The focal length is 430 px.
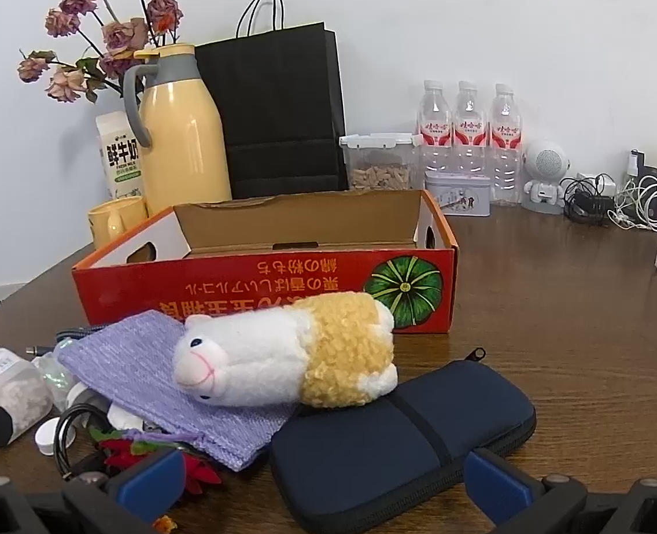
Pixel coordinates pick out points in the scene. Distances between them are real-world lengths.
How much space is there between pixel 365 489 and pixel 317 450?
0.03m

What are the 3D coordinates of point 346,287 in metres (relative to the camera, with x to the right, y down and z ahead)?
(0.014, 0.015, 0.322)

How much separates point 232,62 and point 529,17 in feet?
1.78

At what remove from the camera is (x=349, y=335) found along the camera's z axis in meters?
0.20

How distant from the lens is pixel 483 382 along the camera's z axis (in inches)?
8.85

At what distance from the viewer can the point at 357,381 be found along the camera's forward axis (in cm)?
20.2

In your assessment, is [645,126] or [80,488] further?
[645,126]

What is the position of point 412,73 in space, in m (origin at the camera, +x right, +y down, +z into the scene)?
(0.151, -0.363, 0.732)

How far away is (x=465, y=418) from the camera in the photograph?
0.20 m

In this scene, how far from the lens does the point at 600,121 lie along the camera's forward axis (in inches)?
26.77

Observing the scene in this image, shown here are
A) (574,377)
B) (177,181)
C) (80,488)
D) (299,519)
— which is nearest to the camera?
(80,488)

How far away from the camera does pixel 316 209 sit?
0.54 meters

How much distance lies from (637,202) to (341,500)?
771 mm

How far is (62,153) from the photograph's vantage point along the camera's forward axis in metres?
0.91

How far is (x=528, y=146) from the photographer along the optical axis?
0.70 m

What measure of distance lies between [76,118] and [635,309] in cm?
112.5

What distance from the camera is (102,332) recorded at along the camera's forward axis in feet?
0.84

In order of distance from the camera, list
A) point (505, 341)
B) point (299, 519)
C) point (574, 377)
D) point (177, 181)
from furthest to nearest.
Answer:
point (177, 181) > point (505, 341) > point (574, 377) > point (299, 519)

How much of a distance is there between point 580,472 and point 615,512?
0.502 feet

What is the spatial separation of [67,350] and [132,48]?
592mm

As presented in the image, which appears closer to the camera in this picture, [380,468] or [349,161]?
[380,468]

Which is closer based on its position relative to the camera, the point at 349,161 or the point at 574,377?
the point at 574,377

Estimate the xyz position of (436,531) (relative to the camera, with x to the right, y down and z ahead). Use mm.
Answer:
(50, 118, 164)
